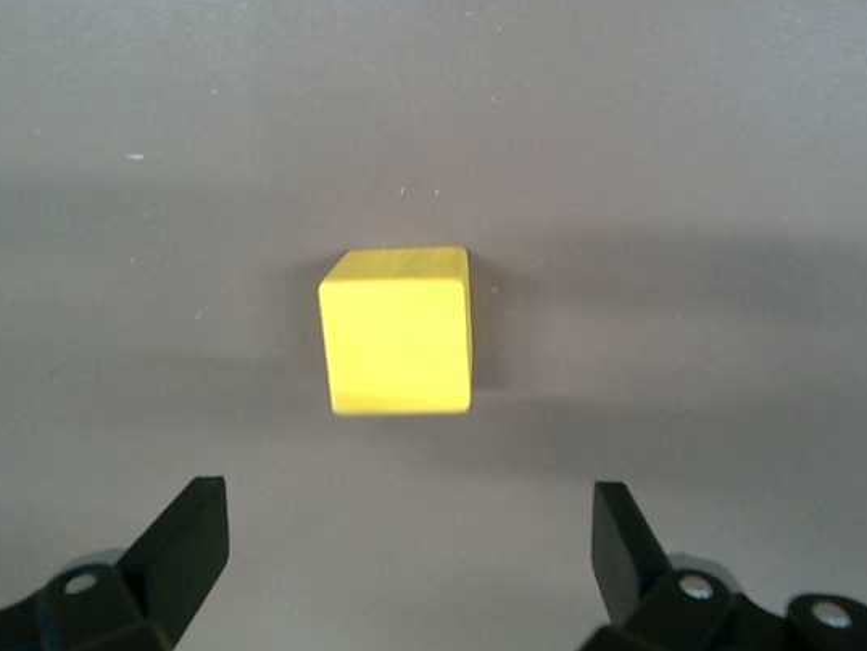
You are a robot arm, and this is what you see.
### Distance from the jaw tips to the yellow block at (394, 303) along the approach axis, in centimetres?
Still 5.3 cm.

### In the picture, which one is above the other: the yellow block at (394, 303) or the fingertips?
The yellow block at (394, 303) appears above the fingertips in the picture.

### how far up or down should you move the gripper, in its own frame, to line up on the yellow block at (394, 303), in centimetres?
Shift 4.3 cm up.

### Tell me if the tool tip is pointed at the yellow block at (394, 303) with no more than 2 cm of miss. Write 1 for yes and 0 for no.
0

